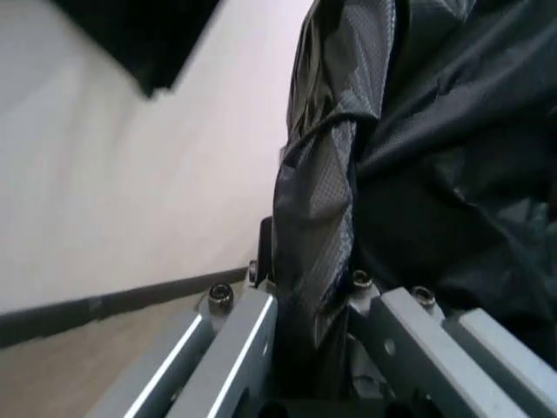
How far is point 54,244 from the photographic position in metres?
0.425

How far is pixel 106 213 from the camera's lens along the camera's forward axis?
47.2 cm

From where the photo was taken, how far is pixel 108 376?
1.731 feet

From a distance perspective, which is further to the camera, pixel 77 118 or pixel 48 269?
pixel 48 269

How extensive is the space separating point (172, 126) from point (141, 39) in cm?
17.2

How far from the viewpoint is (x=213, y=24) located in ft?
1.461

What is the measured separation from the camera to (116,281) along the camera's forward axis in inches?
22.75

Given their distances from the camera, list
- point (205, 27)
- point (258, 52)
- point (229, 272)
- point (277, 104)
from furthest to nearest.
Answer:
1. point (229, 272)
2. point (277, 104)
3. point (258, 52)
4. point (205, 27)

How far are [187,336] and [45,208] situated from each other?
16.97 inches

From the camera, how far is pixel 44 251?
42.0 cm

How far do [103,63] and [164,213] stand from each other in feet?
0.912

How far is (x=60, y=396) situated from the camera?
0.454m

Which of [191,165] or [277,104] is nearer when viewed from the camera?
[191,165]

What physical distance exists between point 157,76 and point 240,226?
22.48 inches

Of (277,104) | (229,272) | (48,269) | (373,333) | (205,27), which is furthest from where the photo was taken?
(229,272)

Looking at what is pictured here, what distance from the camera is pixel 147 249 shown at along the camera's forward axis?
23.73 inches

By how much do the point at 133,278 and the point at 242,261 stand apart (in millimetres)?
491

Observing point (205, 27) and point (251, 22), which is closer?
point (205, 27)

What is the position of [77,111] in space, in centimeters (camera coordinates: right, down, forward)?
(-25.4, -9.7, 35.6)

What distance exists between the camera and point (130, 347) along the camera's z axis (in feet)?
1.961

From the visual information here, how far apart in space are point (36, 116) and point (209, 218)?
1.418 feet

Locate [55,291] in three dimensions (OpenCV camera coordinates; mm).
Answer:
(-374, 100, 470)

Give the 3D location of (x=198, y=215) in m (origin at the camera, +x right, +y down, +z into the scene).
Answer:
(-0.190, 0.006, 0.688)
